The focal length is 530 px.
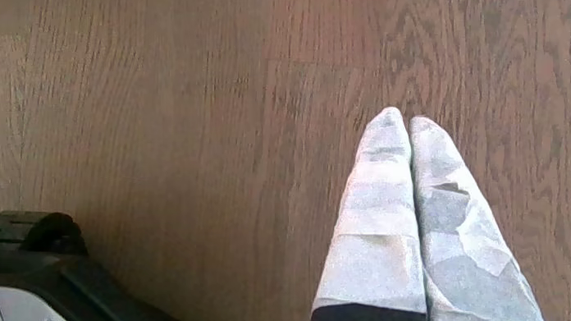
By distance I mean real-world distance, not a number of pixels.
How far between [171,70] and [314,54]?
0.157m

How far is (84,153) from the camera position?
2.030 feet

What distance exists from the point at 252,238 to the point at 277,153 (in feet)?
0.327

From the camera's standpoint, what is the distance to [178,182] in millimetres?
607

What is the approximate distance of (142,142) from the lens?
60.9 centimetres

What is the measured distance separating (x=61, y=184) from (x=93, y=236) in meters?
0.068

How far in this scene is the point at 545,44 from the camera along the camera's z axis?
54.0 cm

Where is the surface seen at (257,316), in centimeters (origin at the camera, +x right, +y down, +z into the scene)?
(-3.0, 17.6, 60.8)

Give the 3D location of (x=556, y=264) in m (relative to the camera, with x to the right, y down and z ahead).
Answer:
(0.304, 0.117, 0.559)

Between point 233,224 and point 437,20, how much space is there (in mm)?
316

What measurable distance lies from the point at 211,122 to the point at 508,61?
1.084 feet

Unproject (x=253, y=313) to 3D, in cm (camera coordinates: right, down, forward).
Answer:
(-3.4, 17.2, 60.8)

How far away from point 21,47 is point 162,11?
6.29 inches

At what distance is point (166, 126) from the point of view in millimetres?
604

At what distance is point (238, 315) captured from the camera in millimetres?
611

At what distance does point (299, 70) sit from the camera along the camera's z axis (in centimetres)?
57.9

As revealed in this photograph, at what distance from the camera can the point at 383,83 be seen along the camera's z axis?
568 millimetres

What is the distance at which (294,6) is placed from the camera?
574 millimetres
